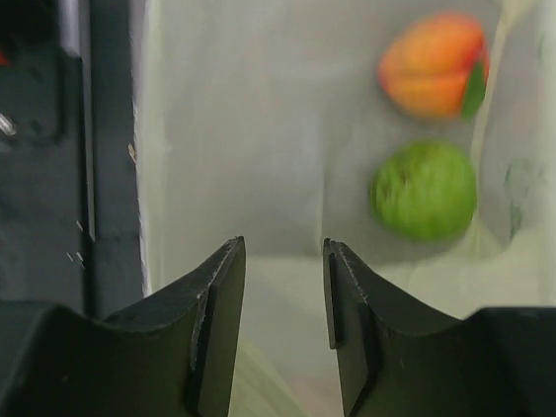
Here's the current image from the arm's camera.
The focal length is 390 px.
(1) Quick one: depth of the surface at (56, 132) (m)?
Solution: 0.286
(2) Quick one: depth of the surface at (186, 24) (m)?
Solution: 0.301
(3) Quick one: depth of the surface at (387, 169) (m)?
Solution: 0.284
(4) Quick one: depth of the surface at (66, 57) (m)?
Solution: 0.292
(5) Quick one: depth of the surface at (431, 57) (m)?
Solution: 0.275
